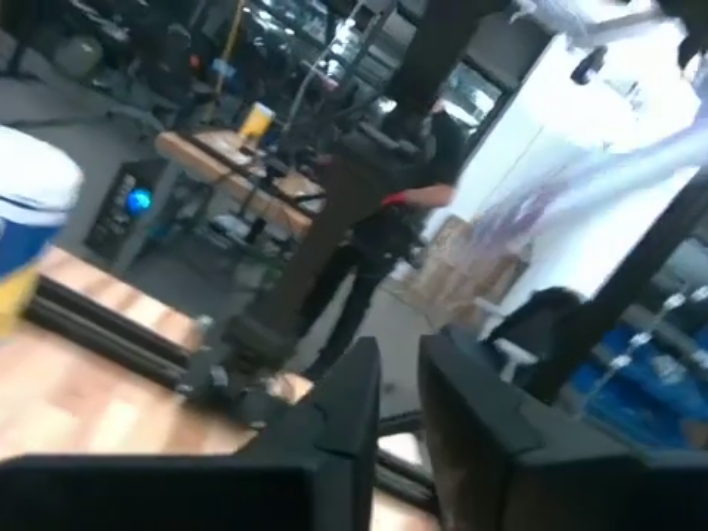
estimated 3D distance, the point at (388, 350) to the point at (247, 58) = 2.85 m
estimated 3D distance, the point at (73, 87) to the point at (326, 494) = 5.21 m
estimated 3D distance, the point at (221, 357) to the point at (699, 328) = 5.32 m
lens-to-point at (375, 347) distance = 0.10 m
